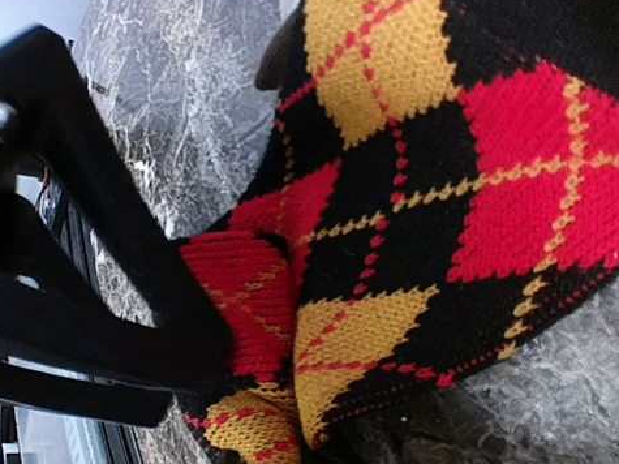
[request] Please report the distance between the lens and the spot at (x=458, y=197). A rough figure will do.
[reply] 0.07 m
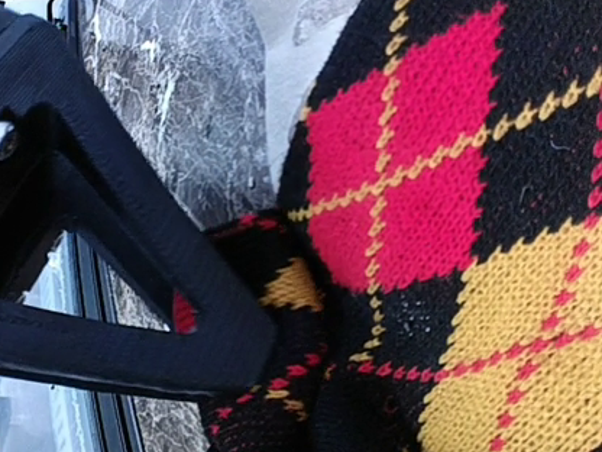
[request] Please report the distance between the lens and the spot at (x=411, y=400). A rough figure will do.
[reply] 0.08 m
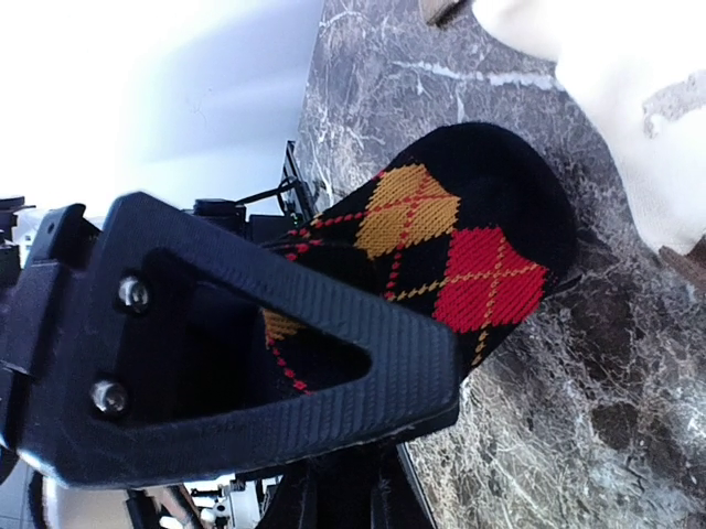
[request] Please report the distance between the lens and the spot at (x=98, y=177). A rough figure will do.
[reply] 0.53 m
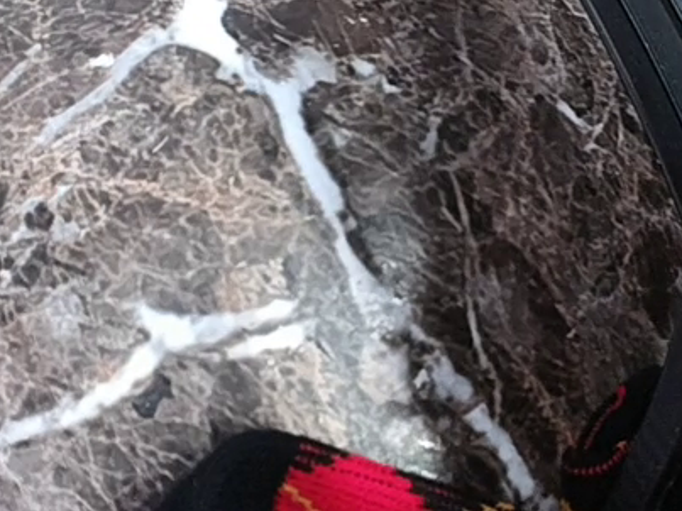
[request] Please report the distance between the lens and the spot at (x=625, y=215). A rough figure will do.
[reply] 0.14 m
